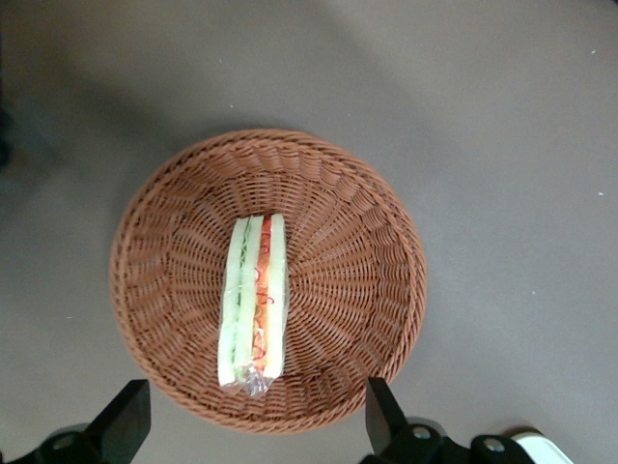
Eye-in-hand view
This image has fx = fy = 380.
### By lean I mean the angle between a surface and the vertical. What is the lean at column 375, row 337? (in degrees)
About 25 deg.

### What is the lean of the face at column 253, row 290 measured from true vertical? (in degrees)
About 46 deg.

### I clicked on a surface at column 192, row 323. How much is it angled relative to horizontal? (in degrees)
About 7 deg.

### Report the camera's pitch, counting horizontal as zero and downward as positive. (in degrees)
About 80 deg.

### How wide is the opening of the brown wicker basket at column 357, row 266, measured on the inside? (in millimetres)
About 273 mm.

